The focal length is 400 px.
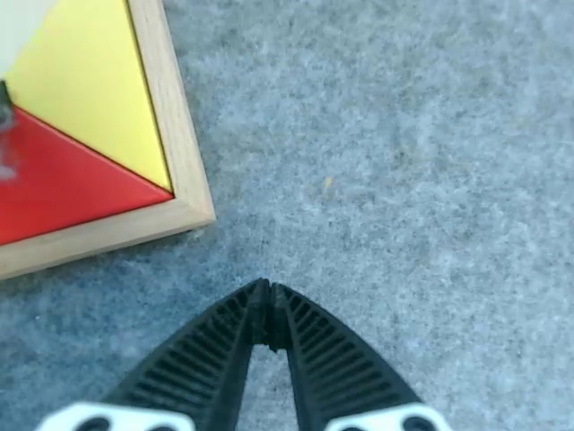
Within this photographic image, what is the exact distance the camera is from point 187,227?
0.437 ft

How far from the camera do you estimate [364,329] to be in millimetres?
136

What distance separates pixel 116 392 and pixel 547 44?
0.578ft

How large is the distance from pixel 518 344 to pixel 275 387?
0.082 meters

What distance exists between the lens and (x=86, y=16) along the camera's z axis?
0.457 feet

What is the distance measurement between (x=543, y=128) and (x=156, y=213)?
138 mm

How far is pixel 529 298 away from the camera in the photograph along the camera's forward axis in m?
0.138

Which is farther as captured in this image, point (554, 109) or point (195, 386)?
point (554, 109)

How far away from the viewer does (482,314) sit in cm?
13.7

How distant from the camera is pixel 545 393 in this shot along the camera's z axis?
134 millimetres

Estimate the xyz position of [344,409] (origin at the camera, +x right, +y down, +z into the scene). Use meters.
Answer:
(0.009, 0.037, 0.078)

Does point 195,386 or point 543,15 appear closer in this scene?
point 195,386

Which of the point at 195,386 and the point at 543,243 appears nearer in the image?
the point at 195,386

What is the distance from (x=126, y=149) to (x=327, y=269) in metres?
0.078

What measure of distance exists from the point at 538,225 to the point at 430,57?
2.81 inches

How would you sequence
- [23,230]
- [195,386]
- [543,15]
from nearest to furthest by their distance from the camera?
[195,386], [23,230], [543,15]

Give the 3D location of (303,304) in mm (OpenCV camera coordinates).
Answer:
(2, 25, 111)

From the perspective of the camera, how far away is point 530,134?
0.476ft

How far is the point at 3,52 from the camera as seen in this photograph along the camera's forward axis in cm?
14.5

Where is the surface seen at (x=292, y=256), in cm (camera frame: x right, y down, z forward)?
(-0.2, 1.4, 13.9)

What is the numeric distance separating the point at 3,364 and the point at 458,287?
0.504ft

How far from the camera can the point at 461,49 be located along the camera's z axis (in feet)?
0.490

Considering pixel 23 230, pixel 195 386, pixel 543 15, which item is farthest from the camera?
pixel 543 15
